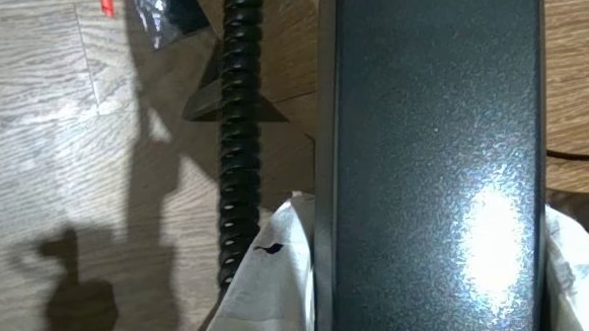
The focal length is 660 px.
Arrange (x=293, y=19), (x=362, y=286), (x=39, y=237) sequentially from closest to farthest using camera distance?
(x=362, y=286) → (x=293, y=19) → (x=39, y=237)

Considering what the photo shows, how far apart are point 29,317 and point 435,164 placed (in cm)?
81.5

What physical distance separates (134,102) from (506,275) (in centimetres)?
80.3

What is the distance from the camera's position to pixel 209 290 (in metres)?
0.88

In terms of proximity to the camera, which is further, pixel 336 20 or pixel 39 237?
pixel 39 237

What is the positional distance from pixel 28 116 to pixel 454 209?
0.80 metres

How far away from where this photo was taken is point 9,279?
2.645 feet

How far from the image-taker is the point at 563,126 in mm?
339

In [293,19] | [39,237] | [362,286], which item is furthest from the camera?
[39,237]

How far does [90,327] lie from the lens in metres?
0.83

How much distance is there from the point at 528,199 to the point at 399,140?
21 millimetres

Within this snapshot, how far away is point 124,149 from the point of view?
851 mm

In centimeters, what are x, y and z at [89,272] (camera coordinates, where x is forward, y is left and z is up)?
(83.4, 25.3, -13.6)

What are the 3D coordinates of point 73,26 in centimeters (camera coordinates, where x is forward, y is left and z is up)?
(83.7, 25.9, 16.1)

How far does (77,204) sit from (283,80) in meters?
0.53

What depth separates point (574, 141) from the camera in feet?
1.12

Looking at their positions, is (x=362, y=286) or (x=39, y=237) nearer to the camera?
(x=362, y=286)

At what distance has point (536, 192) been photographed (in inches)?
3.70

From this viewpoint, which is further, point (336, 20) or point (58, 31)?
point (58, 31)

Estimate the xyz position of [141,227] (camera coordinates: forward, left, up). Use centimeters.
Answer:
(85.5, 19.2, -8.1)

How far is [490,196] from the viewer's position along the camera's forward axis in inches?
3.70

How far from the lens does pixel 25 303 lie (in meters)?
0.81

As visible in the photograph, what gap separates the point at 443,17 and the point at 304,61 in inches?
9.56
